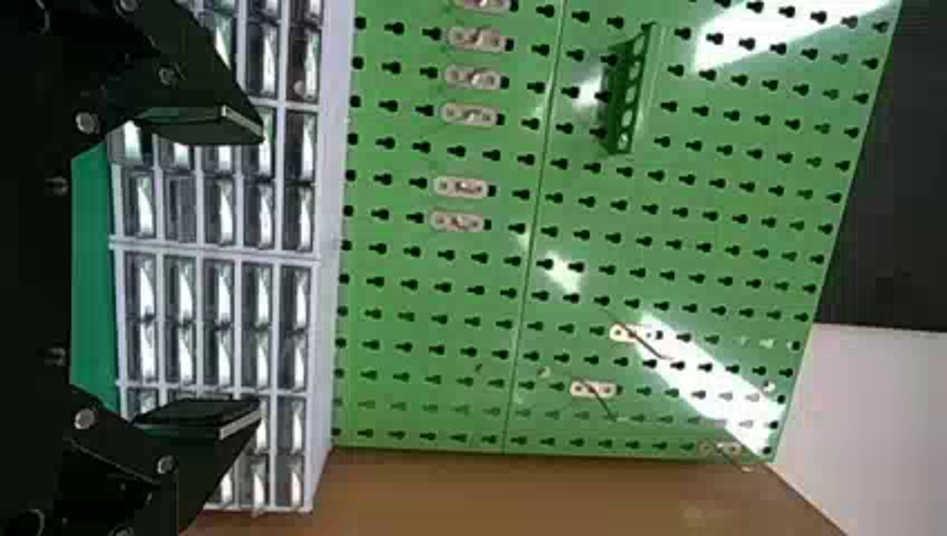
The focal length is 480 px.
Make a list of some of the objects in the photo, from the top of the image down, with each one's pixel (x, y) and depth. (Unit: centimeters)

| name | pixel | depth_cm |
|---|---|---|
| beige metal hook plate | [474, 39] | 72.0 |
| beige metal hook plate | [461, 77] | 72.9 |
| green metal bracket | [624, 83] | 74.1 |
| beige metal hook plate | [452, 112] | 73.8 |
| beige metal hook plate | [445, 186] | 76.2 |
| beige metal hook plate | [447, 222] | 77.5 |
| green pegboard | [588, 228] | 80.2 |
| white drawer organizer | [226, 260] | 58.5 |
| beige metal hook plate | [624, 333] | 85.4 |
| beige metal hook plate | [579, 389] | 86.9 |
| beige metal hook plate | [731, 450] | 93.1 |

